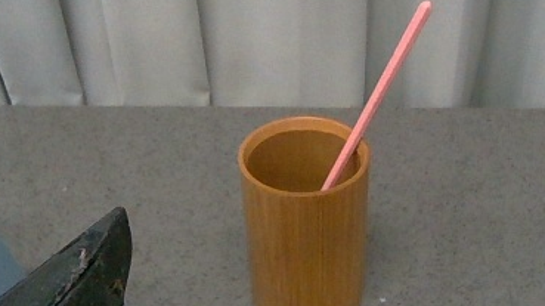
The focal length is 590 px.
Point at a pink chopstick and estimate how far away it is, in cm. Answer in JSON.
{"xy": [405, 46], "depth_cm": 35.9}
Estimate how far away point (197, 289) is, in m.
0.436
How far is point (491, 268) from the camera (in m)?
0.454
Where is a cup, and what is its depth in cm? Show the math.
Position in the image: (306, 232)
Opposite edges: (247, 227), (365, 227)
Size in pixels = 365 - 247 = 118 px
Actual size ~ 7.4 cm
Depth = focal length * actual size / size in pixels = 590 * 7.4 / 118 = 37.0 cm
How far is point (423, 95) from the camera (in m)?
0.663
